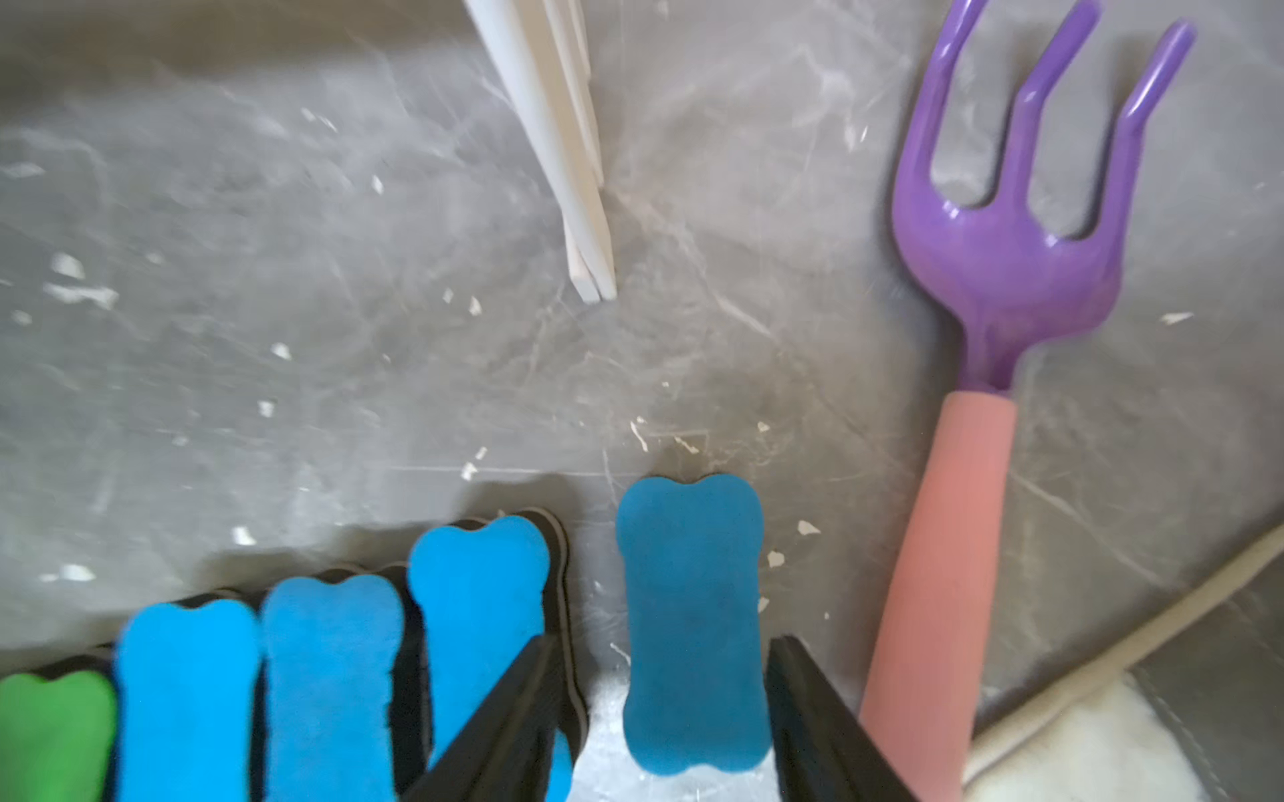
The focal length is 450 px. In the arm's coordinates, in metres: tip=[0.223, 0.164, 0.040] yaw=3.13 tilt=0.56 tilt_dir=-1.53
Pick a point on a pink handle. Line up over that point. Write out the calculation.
Pink handle: at (929, 649)
Going straight down, the gripper lands at: (660, 625)
Offset right in the picture ~ 0.070 m
Offset up in the picture ~ -0.006 m
Picture right, in the arm's axes = (cos(yaw), sin(yaw)) = (cos(3.13), sin(3.13)) = (-1.000, 0.012)
Picture up, in the arm's axes = (-sin(yaw), cos(yaw)) = (-0.012, -1.000)
Move = offset right * picture right + offset up * picture up = 0.070 * (-1.000, 0.012) + (-0.006) * (-0.012, -1.000) = (-0.070, 0.007) m
Goal = tip + move = (0.223, 0.164) + (-0.070, 0.007) = (0.153, 0.171) m
Length of the move = sqrt((-0.070)**2 + 0.007**2) = 0.070 m
Lined up before moving (within 0.02 m)? 0.070 >= 0.02, so no
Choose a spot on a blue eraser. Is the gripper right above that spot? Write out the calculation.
Blue eraser: at (689, 530)
Going straight down, the gripper lands at: (660, 625)
Offset right in the picture ~ 0.008 m
Offset up in the picture ~ 0.022 m
Picture right, in the arm's axes = (cos(yaw), sin(yaw)) = (cos(3.13), sin(3.13)) = (-1.000, 0.012)
Picture up, in the arm's axes = (-sin(yaw), cos(yaw)) = (-0.012, -1.000)
Move = offset right * picture right + offset up * picture up = 0.008 * (-1.000, 0.012) + 0.022 * (-0.012, -1.000) = (-0.008, -0.022) m
Goal = tip + move = (0.223, 0.164) + (-0.008, -0.022) = (0.215, 0.142) m
Length of the move = sqrt((-0.008)**2 + (-0.022)**2) = 0.023 m
Lined up (within 0.02 m)? 0.023 >= 0.02, so no
